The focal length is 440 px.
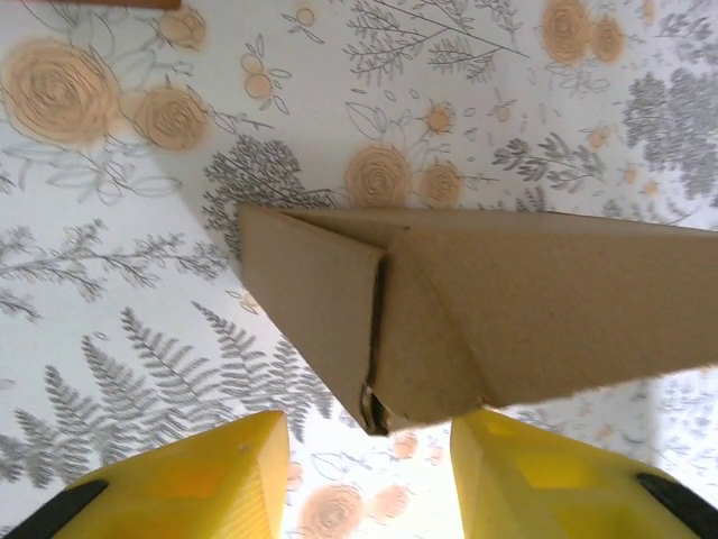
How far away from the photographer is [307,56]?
21.4cm

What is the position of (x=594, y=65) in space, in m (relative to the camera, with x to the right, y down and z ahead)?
(0.161, -0.142, 0.301)

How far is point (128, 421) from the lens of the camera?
20.0 cm

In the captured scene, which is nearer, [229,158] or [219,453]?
[219,453]

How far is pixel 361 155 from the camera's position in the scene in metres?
0.23

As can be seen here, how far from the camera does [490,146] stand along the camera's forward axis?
0.27 metres

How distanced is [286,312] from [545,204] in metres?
0.22

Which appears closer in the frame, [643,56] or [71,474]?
[71,474]

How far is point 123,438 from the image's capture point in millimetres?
200

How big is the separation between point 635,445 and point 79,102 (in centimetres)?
47.0

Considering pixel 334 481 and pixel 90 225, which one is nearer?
pixel 90 225

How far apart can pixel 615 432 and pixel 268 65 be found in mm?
385

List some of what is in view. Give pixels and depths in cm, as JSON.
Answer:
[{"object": "box", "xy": [449, 303], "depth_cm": 7.9}]

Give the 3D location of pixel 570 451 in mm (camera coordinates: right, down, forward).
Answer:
(34, 29, 70)

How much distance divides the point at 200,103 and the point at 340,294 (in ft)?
0.45

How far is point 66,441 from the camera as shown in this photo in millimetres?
190

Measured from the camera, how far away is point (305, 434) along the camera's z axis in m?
0.24

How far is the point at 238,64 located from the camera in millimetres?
201
